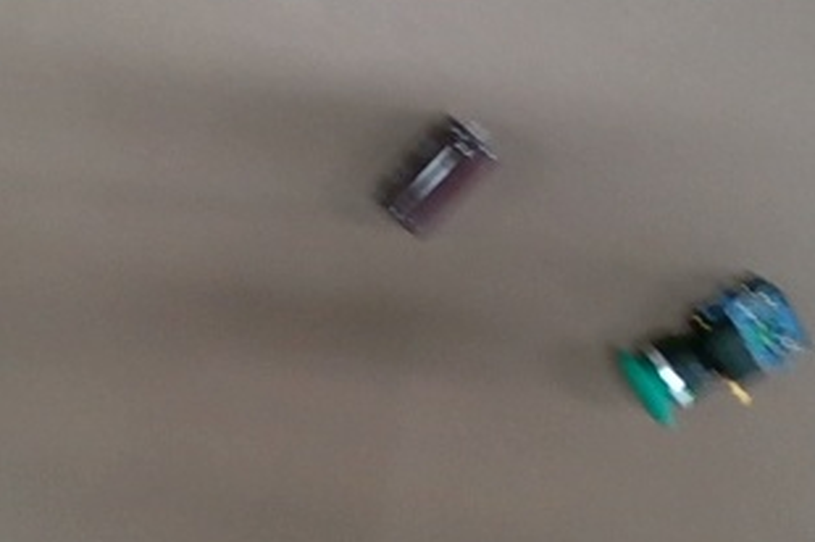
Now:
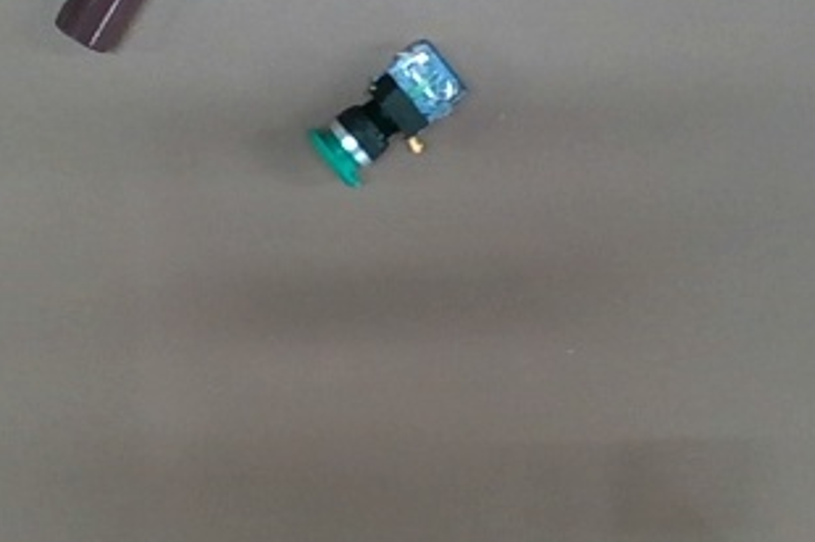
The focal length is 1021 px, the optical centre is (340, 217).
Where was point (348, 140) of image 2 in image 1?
[667, 372]
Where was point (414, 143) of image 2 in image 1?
[736, 388]
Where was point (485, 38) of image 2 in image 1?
out of view
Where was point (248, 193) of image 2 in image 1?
[534, 403]
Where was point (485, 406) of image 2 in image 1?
out of view
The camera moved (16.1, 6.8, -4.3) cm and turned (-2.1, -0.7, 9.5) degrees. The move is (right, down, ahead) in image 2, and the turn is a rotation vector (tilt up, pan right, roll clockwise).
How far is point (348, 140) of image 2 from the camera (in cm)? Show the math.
Match in image 1: (667, 372)
Lens distortion: small
With the camera's turn undone = (667, 372) rotated by (2.1, 0.7, -9.5) degrees = (698, 278)
Parallax in x = 698 - 348 = 350 px
Pixels from centre = 698 - 340 = 358 px
Depth = (focal length · move right - pixels from centre · move ahead) / parallax = (1021 · 16.1 - 358 · (-4.3)) / 350 = (16438.1 - (-1539.4)) / 350 = 17977.5 / 350 = 51.4 cm
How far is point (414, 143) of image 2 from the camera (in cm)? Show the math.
Match in image 1: (736, 388)
Lens distortion: small
With the camera's turn undone = (736, 388) rotated by (2.1, 0.7, -9.5) degrees = (768, 282)
Parallax in x = 768 - 414 = 354 px
Pixels from centre = 768 - 340 = 428 px
Depth = (focal length · move right - pixels from centre · move ahead) / parallax = (1021 · 16.1 - 428 · (-4.3)) / 354 = (16438.1 - (-1840.4)) / 354 = 18278.5 / 354 = 51.6 cm
